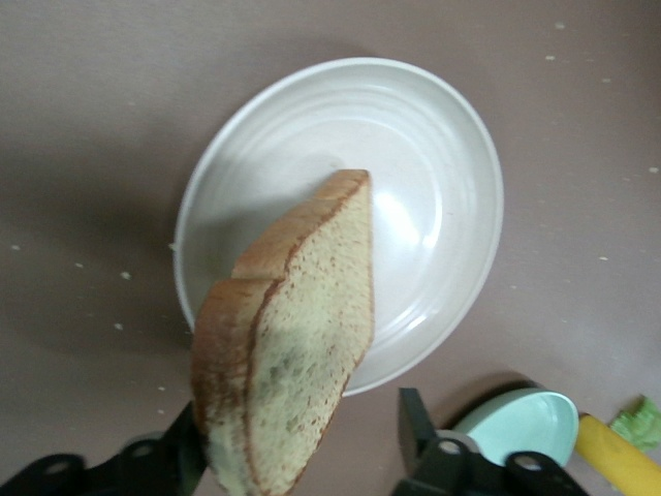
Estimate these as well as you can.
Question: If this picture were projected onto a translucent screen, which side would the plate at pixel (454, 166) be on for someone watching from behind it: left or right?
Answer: left

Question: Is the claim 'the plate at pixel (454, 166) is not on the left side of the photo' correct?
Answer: yes

